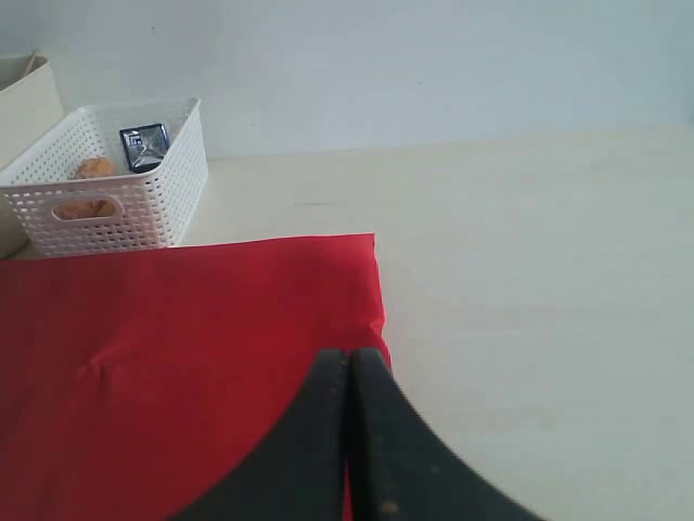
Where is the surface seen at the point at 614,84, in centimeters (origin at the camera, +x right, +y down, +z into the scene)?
(32.3, -18.5, 64.6)

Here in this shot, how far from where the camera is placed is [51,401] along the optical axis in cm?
35.1

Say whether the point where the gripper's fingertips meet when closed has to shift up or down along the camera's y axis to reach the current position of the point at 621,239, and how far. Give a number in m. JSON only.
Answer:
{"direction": "up", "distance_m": 0.033}

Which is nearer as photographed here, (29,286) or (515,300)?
(515,300)

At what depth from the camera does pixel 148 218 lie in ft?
1.570

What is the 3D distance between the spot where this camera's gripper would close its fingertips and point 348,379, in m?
0.022

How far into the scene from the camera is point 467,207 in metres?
0.539

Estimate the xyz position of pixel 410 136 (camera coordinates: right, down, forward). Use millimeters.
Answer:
(84, -130, 681)

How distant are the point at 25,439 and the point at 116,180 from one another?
210 millimetres

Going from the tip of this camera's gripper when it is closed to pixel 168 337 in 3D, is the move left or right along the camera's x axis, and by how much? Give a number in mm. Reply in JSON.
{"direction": "left", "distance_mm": 130}

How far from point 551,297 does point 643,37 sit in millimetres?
387

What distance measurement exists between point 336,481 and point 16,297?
1.512 ft

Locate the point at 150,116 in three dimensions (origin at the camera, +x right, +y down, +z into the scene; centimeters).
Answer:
(-23.0, -14.4, 63.6)

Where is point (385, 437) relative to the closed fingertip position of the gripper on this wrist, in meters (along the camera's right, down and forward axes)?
(0.005, -0.004, -0.040)

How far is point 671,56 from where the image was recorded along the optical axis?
2.061 ft

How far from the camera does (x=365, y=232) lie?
514mm

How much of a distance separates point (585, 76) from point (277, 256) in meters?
0.441

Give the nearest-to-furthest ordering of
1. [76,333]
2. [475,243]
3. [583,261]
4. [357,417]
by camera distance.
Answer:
[357,417] < [76,333] < [583,261] < [475,243]

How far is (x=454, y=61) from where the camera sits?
2.066 feet

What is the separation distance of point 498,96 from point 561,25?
0.099m

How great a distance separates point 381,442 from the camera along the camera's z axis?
79 millimetres

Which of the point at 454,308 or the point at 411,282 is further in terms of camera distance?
the point at 411,282

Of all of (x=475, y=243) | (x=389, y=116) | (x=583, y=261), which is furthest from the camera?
(x=389, y=116)

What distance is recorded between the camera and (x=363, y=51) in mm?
623

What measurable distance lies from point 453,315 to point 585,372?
3.79 inches

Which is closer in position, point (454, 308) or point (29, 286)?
point (454, 308)

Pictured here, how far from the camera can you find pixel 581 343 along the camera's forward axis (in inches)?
14.65
